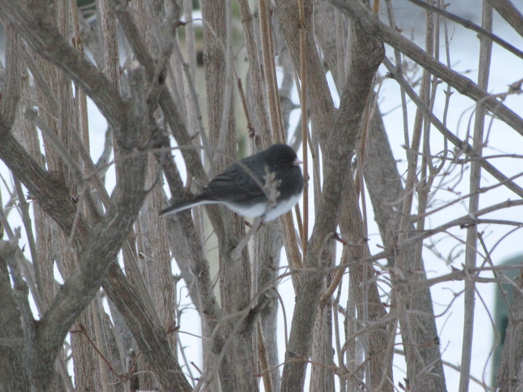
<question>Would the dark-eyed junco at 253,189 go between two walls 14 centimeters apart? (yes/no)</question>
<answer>Yes.</answer>
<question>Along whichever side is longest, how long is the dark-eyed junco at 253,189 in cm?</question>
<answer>13.5 centimeters.</answer>
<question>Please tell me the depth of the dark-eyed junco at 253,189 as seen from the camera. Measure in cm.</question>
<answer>81.6 centimeters.</answer>
